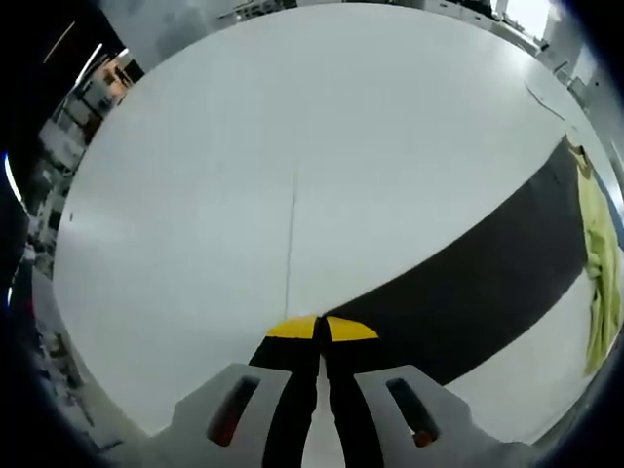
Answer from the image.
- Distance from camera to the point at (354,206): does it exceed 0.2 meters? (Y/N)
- N
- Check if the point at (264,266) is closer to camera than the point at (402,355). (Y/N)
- N
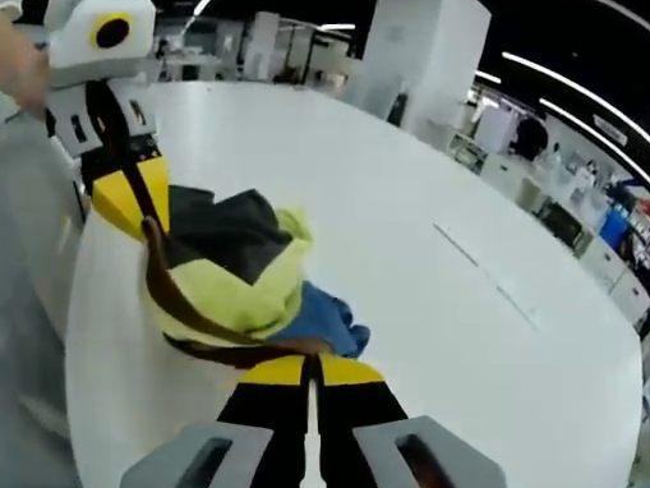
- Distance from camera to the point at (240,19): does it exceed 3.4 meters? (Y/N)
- Y
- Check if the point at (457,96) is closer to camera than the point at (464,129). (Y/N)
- N
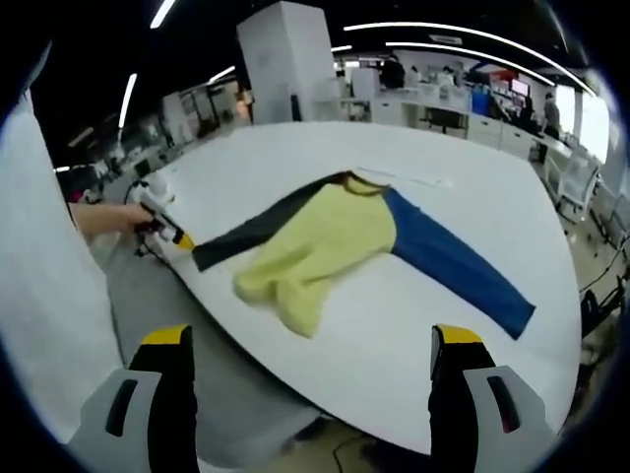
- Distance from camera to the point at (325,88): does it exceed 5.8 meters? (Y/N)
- N
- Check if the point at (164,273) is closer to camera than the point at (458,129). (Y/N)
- Y
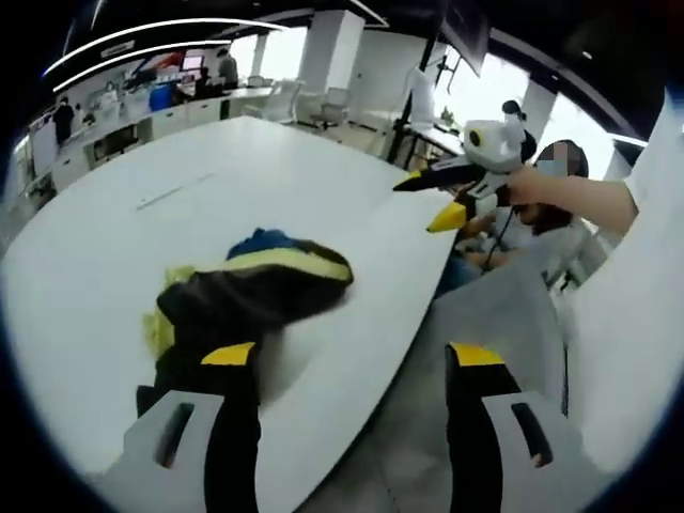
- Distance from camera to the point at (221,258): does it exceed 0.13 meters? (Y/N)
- Y
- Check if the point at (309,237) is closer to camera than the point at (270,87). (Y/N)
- Y
